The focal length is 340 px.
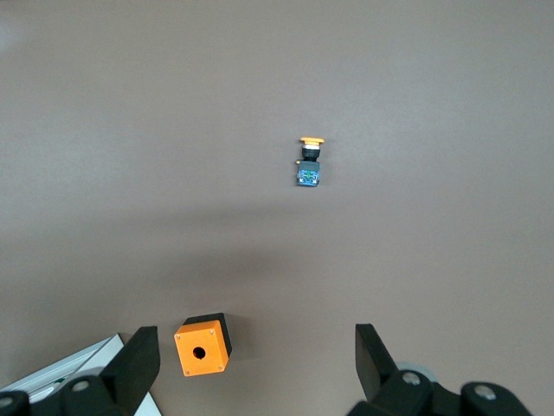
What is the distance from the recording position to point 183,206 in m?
0.593

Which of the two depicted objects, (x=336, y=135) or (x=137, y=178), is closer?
(x=336, y=135)

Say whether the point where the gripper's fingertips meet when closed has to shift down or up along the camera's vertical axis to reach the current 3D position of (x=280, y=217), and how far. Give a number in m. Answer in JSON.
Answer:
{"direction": "up", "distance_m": 0.045}

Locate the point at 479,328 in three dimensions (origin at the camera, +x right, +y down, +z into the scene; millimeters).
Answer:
(348, 208, 577)

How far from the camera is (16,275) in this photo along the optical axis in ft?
2.095

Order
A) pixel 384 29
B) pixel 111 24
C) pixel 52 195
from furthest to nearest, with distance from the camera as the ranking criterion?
1. pixel 52 195
2. pixel 111 24
3. pixel 384 29

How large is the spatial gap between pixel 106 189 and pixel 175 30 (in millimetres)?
300

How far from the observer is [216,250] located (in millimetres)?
599

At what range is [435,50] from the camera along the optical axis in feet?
1.720

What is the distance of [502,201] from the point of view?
1.792 ft

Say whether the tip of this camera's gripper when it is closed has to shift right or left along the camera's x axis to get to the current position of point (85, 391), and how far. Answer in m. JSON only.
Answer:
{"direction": "left", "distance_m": 0.048}

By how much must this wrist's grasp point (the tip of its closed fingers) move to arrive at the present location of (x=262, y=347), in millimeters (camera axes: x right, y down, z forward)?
(-20, 195, 453)

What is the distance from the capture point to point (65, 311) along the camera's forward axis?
0.641m

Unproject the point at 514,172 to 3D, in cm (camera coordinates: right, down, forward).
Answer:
(38.2, -6.1, 53.9)

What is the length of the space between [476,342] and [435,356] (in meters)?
0.073

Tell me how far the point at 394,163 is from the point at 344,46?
0.205 m

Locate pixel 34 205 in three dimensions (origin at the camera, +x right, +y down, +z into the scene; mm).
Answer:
(-455, -7, 617)

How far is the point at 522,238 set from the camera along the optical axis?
551 mm

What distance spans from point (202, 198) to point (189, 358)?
273 mm

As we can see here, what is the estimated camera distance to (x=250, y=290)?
0.604 m

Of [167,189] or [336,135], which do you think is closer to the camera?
[336,135]

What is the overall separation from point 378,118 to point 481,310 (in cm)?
37.5

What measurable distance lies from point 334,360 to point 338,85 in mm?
481

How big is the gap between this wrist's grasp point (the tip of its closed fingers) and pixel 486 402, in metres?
0.099

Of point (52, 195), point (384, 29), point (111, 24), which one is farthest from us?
point (52, 195)

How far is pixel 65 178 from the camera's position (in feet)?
1.983

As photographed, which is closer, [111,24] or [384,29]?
[384,29]
